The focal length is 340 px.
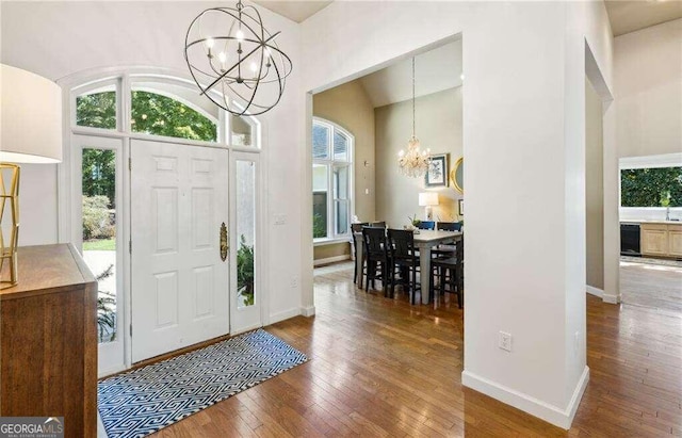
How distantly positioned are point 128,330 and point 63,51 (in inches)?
89.2

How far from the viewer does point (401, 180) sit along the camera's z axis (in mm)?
8227

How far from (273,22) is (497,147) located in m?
2.94

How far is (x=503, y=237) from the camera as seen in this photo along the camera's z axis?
2352mm

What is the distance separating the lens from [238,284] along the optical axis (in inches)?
144

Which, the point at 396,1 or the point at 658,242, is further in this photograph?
the point at 658,242

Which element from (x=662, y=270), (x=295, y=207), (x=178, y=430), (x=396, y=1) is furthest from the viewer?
(x=662, y=270)

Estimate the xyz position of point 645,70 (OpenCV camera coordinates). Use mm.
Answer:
(4633, -2256, 5125)

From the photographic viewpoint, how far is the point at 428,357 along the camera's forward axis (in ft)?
9.91

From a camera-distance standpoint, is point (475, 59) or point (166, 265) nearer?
point (475, 59)

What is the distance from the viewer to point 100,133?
274 centimetres

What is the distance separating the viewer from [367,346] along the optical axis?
10.7 ft

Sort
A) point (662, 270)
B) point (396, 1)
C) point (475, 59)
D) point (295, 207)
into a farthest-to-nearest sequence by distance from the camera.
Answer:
point (662, 270), point (295, 207), point (396, 1), point (475, 59)

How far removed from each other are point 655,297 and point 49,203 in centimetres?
714

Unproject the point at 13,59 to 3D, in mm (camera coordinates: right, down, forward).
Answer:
(-2290, -1117, 2352)

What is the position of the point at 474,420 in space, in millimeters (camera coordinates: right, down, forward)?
(857, 1290, 2156)

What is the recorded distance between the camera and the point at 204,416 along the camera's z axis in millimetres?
2229

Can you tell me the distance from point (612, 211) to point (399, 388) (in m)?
4.16

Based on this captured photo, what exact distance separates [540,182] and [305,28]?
3255 millimetres

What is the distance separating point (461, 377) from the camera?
262cm

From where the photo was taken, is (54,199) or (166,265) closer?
(54,199)

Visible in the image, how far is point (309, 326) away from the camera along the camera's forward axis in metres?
3.80

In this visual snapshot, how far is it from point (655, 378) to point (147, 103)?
4.84 metres
